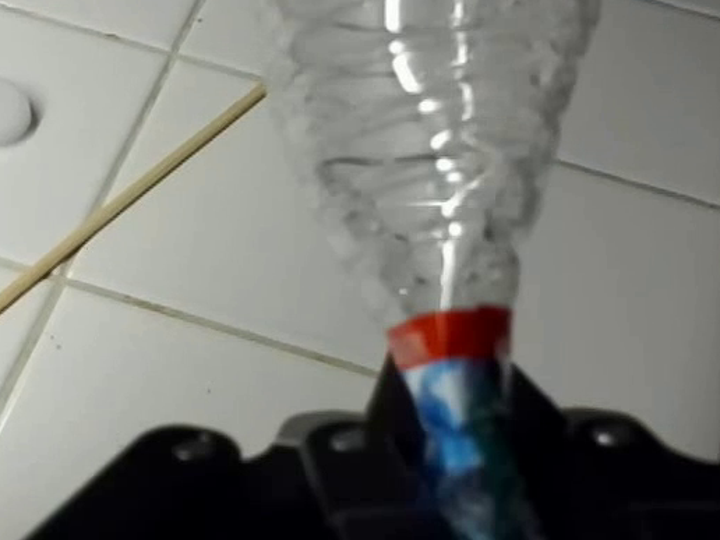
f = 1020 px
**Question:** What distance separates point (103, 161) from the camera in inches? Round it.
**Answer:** Depth: 14 inches.

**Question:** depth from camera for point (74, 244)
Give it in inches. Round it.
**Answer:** Point (74, 244) sits about 13 inches away.

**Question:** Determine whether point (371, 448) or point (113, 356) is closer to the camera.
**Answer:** Should be point (371, 448).

